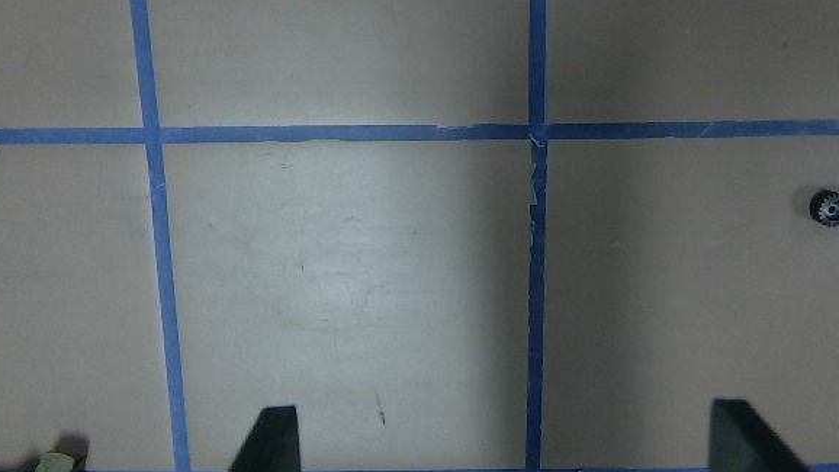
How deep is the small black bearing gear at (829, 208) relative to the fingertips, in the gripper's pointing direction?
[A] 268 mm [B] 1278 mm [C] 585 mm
A
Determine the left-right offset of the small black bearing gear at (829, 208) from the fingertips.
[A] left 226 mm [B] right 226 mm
B
